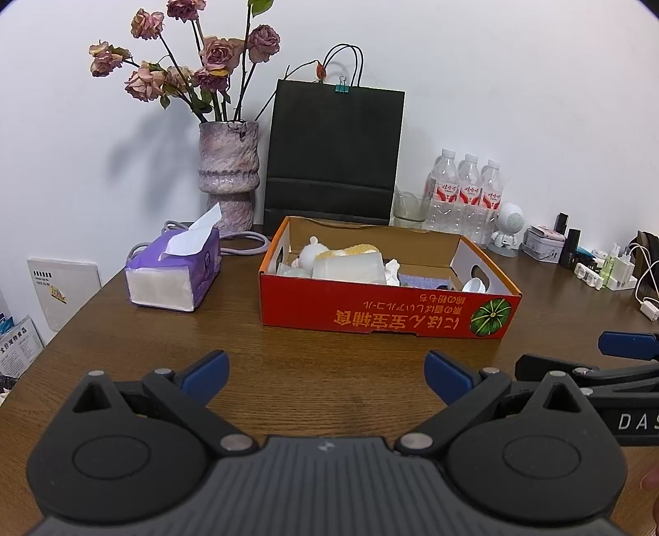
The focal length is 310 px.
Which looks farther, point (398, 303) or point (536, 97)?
point (536, 97)

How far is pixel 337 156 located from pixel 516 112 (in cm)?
50.1

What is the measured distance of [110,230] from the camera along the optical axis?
2.378 ft

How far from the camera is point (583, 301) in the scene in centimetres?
50.0

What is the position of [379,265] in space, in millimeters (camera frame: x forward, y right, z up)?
(358, 61, 14)

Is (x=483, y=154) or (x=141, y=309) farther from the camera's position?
(x=483, y=154)

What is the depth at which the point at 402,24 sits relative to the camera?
51.2cm

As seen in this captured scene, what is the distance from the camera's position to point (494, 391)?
0.258 feet

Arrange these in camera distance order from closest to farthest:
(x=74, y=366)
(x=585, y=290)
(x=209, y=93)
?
(x=74, y=366), (x=209, y=93), (x=585, y=290)

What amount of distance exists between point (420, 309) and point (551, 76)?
0.791 meters

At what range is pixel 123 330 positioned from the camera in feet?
1.042

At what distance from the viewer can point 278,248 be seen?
436 mm

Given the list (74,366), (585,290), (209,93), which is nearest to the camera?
(74,366)

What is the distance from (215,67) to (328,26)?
0.315 m

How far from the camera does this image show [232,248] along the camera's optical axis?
1.855 ft

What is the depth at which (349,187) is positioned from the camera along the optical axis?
1.917 feet

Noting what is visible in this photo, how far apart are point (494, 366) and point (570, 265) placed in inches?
23.79

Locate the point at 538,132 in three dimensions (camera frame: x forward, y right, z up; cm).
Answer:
(61.1, 56.1, 38.6)

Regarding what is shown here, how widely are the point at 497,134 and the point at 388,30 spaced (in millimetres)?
366

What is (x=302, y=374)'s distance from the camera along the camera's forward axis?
299mm

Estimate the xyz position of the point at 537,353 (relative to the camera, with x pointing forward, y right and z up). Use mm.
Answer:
(343, 289, -106)

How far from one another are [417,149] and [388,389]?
22.44 inches
